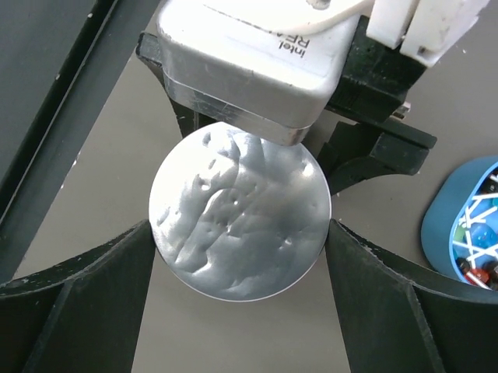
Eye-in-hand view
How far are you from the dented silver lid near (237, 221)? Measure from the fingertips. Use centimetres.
1.1 centimetres
